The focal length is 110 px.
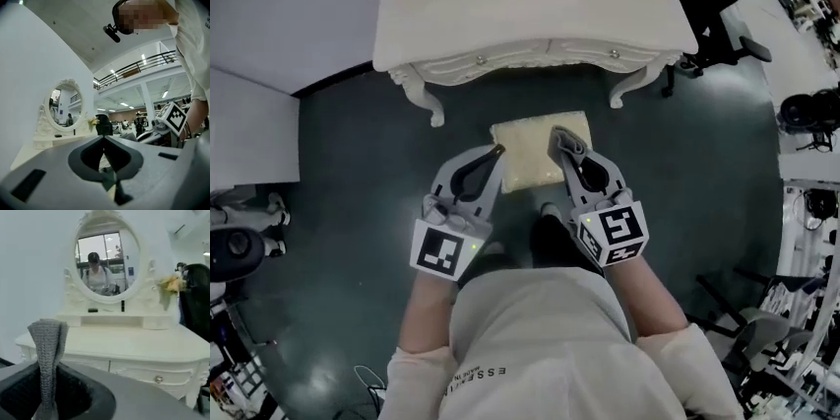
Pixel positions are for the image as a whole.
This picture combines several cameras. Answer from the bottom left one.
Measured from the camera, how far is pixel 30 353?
0.473 meters

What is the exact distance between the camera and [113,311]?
77.8 centimetres

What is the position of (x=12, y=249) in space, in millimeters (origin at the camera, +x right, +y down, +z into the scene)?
(-840, -663, 716)

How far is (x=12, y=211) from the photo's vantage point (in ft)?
2.010

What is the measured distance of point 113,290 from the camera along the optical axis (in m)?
0.815

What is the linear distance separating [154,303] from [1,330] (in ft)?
5.102

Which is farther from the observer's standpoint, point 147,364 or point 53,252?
point 53,252

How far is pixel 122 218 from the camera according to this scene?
674 millimetres

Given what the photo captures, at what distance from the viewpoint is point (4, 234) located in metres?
0.670

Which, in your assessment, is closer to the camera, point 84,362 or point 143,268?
point 84,362

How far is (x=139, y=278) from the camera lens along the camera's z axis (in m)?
0.766

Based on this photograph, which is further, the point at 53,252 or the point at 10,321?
the point at 10,321

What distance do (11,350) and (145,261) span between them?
5.209ft

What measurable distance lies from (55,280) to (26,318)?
495 mm

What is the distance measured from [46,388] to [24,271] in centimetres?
105.2

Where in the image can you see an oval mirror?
(107,263)

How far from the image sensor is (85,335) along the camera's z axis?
0.611 meters

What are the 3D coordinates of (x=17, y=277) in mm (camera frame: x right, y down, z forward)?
(-789, -357, 784)
